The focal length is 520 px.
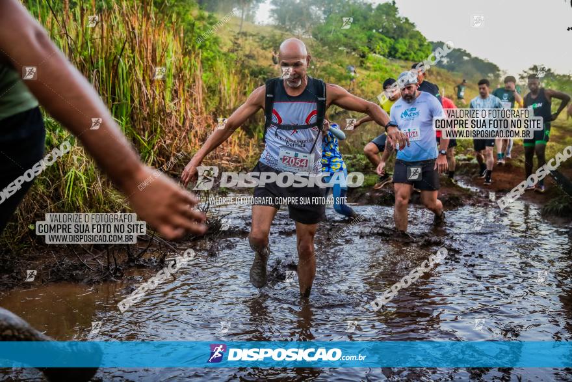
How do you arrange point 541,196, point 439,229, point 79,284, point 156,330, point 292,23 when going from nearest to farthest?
point 156,330 → point 79,284 → point 439,229 → point 541,196 → point 292,23

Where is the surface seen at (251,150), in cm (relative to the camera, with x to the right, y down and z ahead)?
(-84, -99, 1278)

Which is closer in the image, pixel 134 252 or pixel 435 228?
pixel 134 252

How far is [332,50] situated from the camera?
20.1m

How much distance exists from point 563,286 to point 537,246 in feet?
6.10

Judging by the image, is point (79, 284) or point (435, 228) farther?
point (435, 228)

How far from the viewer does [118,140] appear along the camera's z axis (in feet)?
3.99

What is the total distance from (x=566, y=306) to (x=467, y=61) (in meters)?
48.9

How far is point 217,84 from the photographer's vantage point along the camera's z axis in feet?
42.7

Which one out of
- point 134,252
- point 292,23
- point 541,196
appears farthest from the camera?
point 292,23

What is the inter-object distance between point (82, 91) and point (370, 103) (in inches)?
138

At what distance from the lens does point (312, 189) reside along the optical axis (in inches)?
173

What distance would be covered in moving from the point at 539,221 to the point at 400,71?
17.4 metres

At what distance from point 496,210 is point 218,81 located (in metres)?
7.33

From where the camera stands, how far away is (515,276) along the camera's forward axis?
557cm

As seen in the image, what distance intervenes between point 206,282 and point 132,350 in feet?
5.24

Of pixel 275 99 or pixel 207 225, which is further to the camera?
pixel 207 225

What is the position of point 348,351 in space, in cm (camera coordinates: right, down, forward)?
(45, 115, 373)

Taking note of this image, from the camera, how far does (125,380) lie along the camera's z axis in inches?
129

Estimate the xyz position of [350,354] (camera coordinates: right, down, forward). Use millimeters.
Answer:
(458, 1154, 3678)

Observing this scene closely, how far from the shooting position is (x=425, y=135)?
23.1 ft

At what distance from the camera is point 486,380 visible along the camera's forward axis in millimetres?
3338

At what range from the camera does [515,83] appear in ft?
41.3
